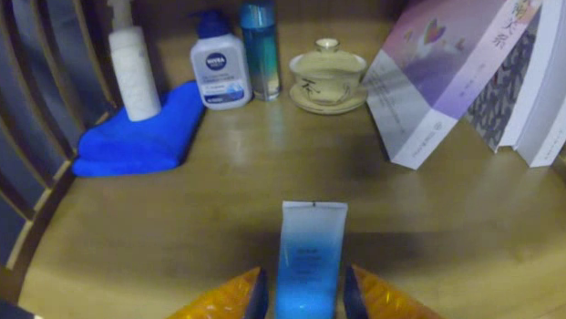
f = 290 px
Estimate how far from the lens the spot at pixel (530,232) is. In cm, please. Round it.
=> 16
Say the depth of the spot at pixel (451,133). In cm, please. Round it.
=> 26
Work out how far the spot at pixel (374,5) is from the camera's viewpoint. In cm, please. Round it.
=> 28
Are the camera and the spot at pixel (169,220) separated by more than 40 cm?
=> no
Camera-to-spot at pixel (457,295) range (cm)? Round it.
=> 14
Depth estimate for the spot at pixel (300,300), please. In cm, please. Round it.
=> 13
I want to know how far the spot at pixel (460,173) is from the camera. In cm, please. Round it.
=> 22
